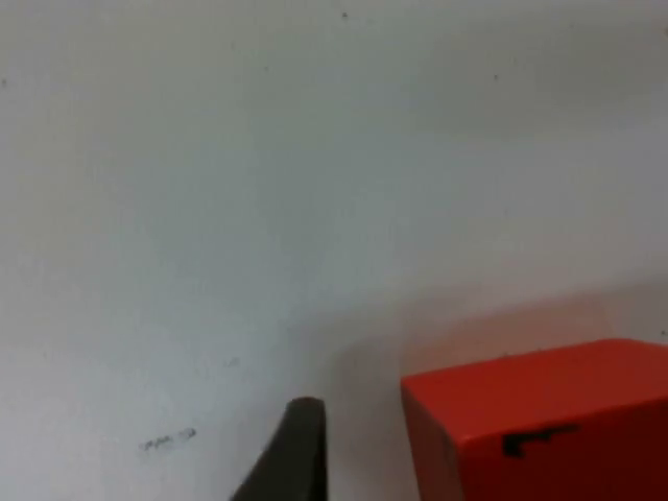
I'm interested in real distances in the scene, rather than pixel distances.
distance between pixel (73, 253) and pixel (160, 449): 45 millimeters
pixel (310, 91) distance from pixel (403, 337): 57 millimeters
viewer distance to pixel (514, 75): 141 millimeters
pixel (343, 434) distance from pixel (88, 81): 93 millimeters
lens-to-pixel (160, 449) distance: 136 millimeters
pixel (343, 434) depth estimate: 139 millimeters
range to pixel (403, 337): 139 millimeters
